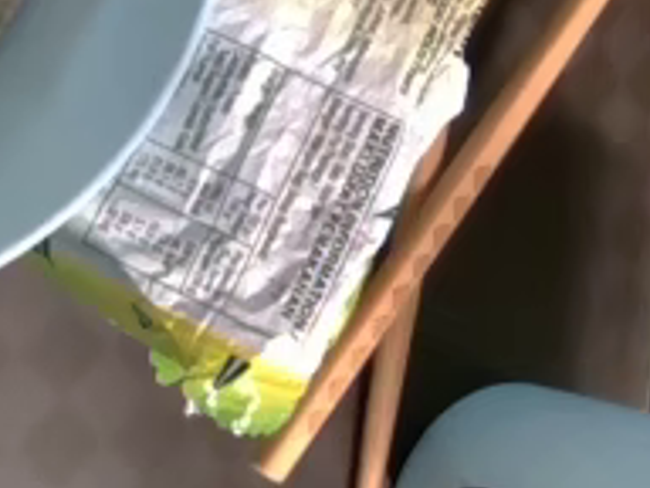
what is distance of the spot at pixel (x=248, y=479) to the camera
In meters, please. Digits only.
0.225
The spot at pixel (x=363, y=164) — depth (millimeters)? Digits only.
162
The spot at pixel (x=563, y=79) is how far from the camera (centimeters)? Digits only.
25.1
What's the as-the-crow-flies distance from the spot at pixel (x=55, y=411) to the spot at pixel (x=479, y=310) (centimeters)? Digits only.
9.8
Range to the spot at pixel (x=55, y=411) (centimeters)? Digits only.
19.9
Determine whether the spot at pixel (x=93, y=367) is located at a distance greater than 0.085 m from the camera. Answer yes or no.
Yes.
